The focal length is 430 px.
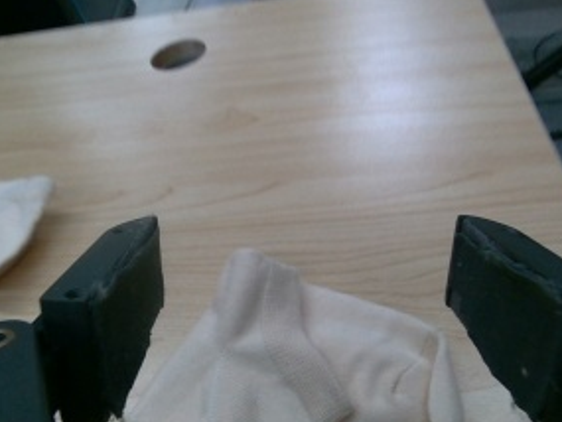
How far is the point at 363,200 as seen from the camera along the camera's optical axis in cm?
23.0

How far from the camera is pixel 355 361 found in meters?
0.174

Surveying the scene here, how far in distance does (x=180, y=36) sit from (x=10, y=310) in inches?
10.91

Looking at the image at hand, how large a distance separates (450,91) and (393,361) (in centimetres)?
18.5

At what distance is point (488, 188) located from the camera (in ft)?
0.730

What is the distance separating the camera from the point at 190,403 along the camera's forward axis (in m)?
0.174

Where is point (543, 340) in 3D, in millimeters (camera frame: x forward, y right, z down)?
(69, 42, 21)

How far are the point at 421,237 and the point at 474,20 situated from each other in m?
0.213

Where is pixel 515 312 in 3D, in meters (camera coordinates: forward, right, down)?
(0.076, 0.042, 0.018)

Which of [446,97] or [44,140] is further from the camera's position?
[44,140]

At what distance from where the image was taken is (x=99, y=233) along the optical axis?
24.5 cm

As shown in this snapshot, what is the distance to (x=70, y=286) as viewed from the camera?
0.068 m

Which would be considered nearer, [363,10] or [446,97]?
[446,97]

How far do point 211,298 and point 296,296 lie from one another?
0.041 m

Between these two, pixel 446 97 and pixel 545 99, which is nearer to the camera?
pixel 446 97

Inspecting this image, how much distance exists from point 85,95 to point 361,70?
0.731 feet

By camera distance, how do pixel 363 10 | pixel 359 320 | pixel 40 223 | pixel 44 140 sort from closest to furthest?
1. pixel 359 320
2. pixel 40 223
3. pixel 44 140
4. pixel 363 10

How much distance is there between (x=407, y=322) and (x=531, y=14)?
179.3 centimetres

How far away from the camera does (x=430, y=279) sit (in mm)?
194

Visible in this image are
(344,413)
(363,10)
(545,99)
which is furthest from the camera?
(545,99)

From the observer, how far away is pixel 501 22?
61.50 inches

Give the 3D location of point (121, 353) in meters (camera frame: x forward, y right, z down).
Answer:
(0.074, -0.028, 0.025)

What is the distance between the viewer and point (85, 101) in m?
0.345
